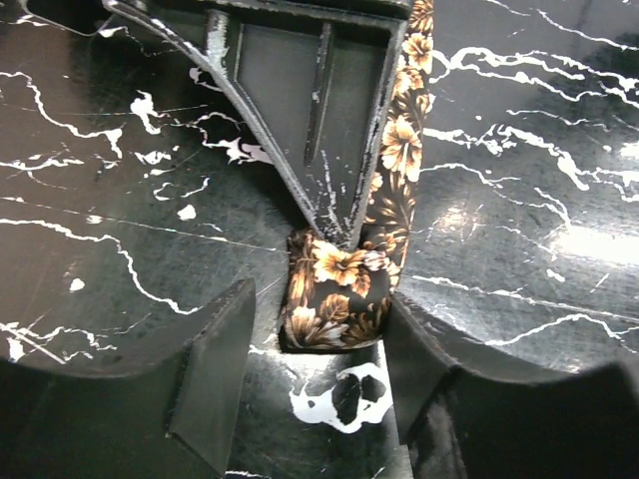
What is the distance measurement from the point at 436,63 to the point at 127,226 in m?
0.176

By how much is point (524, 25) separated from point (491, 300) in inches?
6.86

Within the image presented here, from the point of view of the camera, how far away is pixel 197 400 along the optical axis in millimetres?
89

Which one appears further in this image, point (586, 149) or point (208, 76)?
point (586, 149)

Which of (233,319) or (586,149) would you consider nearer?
(233,319)

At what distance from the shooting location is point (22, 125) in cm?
16.3

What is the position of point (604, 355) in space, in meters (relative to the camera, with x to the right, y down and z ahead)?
(0.124, 0.049, 0.168)

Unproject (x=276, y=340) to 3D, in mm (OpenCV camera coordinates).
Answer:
(-17, 38, 150)

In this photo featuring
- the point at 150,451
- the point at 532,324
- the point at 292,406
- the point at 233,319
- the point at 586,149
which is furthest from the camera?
the point at 586,149

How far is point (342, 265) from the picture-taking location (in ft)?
0.458

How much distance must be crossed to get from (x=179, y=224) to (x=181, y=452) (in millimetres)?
97

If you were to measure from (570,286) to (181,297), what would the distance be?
0.170 metres

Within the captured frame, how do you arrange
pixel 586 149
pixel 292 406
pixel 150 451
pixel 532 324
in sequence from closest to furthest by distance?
pixel 150 451, pixel 292 406, pixel 532 324, pixel 586 149

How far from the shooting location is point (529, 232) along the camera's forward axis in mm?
183

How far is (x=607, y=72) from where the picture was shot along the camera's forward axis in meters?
0.228

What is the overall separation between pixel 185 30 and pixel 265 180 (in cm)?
6.4

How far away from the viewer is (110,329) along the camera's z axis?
14.2cm

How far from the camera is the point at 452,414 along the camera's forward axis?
7.4 cm

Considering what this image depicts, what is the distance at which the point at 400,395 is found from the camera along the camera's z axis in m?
0.113

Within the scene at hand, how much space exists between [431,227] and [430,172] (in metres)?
0.028

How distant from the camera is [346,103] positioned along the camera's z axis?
13.5cm

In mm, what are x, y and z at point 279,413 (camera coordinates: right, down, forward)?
(-15, 62, 142)
